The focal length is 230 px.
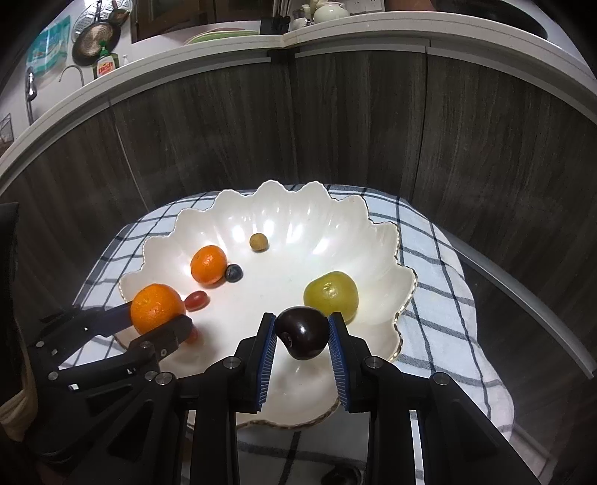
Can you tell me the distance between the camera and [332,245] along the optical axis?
26.4 centimetres

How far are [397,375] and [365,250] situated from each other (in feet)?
0.570

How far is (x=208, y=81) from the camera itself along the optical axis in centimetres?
37.4

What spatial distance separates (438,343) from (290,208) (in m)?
0.230

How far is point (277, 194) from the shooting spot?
29.2cm

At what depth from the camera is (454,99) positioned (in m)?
0.224

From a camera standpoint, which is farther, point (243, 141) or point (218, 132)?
point (243, 141)

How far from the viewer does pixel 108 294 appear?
0.840ft

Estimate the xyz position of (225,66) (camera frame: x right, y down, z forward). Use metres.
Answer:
(-0.175, -0.433, 0.371)

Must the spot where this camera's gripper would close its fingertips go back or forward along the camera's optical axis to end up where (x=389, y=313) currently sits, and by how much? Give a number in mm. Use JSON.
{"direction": "forward", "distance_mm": 34}

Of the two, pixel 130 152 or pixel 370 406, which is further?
pixel 130 152

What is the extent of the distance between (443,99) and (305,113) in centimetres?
36.1

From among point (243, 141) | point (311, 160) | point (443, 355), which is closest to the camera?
point (443, 355)

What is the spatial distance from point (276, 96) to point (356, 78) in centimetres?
24.5

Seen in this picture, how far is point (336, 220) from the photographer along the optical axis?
263 mm

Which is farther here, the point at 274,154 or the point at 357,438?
the point at 274,154

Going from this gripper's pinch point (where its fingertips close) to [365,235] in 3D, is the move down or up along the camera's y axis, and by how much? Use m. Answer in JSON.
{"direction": "up", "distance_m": 0.059}

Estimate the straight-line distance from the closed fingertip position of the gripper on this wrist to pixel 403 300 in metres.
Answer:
0.078

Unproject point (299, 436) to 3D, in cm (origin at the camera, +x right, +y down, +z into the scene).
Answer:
(-0.2, 14.1, 14.0)

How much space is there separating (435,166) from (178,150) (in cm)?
52.8

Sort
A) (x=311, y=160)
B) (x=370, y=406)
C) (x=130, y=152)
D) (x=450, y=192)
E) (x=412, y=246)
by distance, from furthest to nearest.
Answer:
(x=311, y=160) → (x=130, y=152) → (x=450, y=192) → (x=412, y=246) → (x=370, y=406)

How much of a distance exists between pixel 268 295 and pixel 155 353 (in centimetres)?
14.7

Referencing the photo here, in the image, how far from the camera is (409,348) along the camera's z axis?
0.181 m

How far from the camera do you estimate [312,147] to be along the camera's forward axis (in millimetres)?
563

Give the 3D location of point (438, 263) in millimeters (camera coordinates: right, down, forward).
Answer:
(169, 9, 249)

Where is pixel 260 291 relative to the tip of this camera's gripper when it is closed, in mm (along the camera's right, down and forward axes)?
(-46, 1, 115)

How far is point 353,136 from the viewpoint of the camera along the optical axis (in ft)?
1.427
